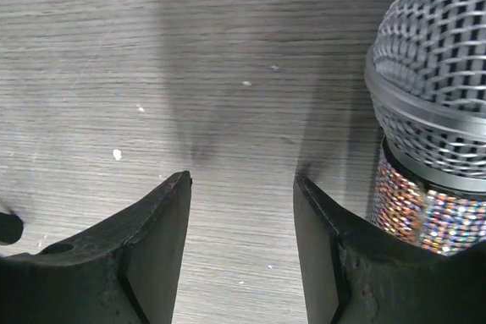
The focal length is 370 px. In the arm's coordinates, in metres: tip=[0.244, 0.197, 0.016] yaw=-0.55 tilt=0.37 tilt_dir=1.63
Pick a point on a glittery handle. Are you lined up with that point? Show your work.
Glittery handle: at (435, 217)
Spot straight below the gripper: (241, 176)
Offset right in the picture: about 0.063 m
Offset up in the picture: about 0.024 m, after correcting for the viewing angle (in raw pixels, the point is below the landing spot)
Picture right, in the arm's axes = (cos(yaw), sin(yaw)) = (cos(-0.55), sin(-0.55)) = (0.853, -0.523)
Picture up, in the arm's axes = (-sin(yaw), cos(yaw)) = (0.523, 0.853)
Move = offset right * picture right + offset up * picture up = 0.063 * (0.853, -0.523) + 0.024 * (0.523, 0.853) = (0.066, -0.012) m
Target = tip + move = (0.244, 0.197) + (0.066, -0.012) = (0.310, 0.185) m
Length of the move = sqrt(0.066^2 + (-0.012)^2) = 0.067 m
Lined up (within 0.02 m)? 0.067 >= 0.02, so no
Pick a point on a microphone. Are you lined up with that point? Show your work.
Microphone: at (485, 68)
Spot straight below the gripper: (241, 176)
Offset right in the picture: about 0.059 m
Offset up in the picture: about 0.069 m
Picture right, in the arm's axes = (cos(yaw), sin(yaw)) = (cos(-0.55), sin(-0.55)) = (0.853, -0.523)
Picture up, in the arm's axes = (-sin(yaw), cos(yaw)) = (0.523, 0.853)
Move = offset right * picture right + offset up * picture up = 0.059 * (0.853, -0.523) + 0.069 * (0.523, 0.853) = (0.086, 0.028) m
Target = tip + move = (0.244, 0.197) + (0.086, 0.028) = (0.330, 0.225) m
Length of the move = sqrt(0.086^2 + 0.028^2) = 0.090 m
Lined up (within 0.02 m)? 0.090 >= 0.02, so no
